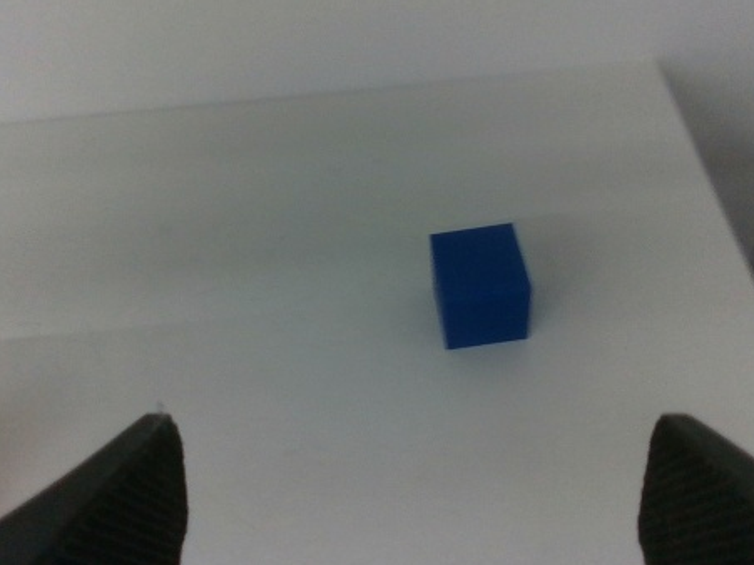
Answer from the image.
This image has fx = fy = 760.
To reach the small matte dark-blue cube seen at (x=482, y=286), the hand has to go right.
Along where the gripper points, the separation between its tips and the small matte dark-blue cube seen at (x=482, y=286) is 0.283 m.
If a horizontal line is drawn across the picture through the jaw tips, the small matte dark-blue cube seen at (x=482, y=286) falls above it.
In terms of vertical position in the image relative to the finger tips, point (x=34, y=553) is further down.
